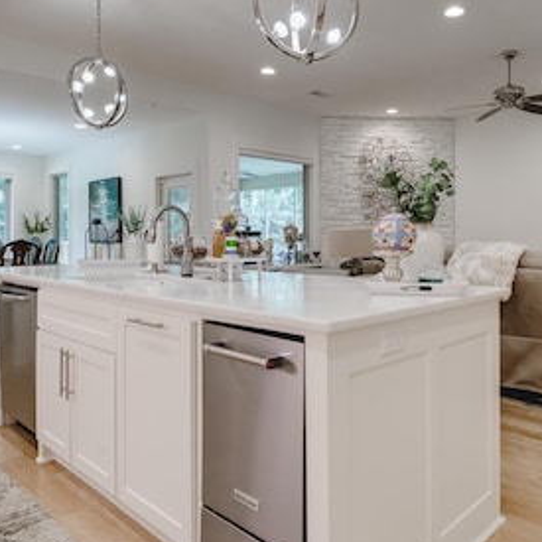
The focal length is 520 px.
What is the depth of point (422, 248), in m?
1.889
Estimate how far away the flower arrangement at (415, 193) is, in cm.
209.6
